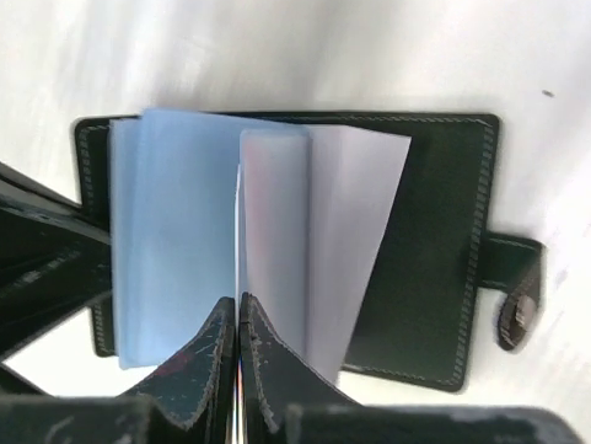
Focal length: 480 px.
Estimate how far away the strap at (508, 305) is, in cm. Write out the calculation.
True size: about 4.2 cm
Opposite edges: (507, 351), (512, 236)
Size in pixels = sqrt((512 - 507)^2 + (351 - 236)^2) = 115 px
Depth = focal length * true size / size in pixels = 480 * 4.2 / 115 = 17.5 cm
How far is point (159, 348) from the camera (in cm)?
18.9
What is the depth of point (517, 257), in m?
0.169
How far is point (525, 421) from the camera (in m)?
0.034
